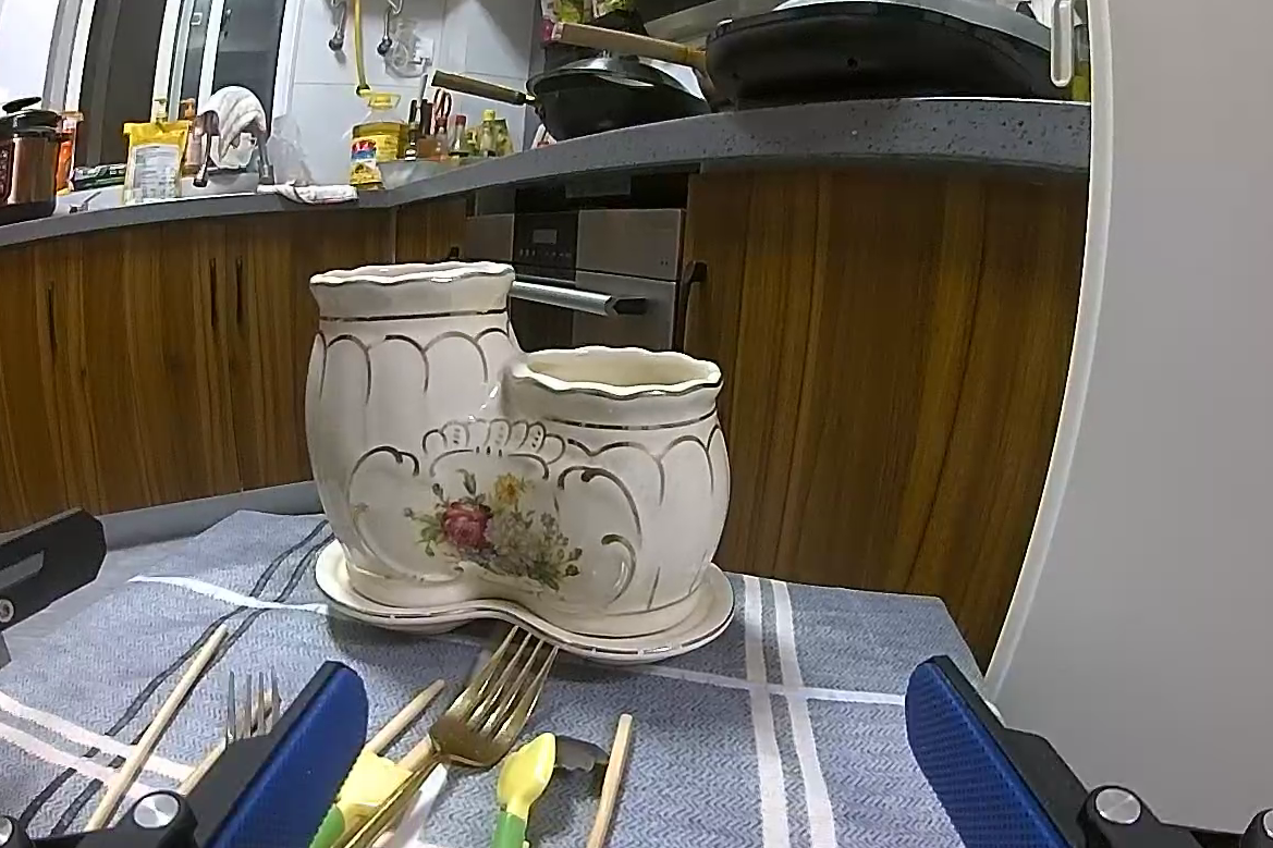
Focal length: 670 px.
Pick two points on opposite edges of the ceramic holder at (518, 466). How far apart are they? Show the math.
Real size ≈ 16.5 cm
Edges: (310, 462), (730, 462)
Size in pixels = 730 - 310 = 420 px
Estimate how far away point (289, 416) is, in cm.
144.6
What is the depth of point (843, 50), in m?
0.391
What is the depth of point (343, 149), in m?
1.688
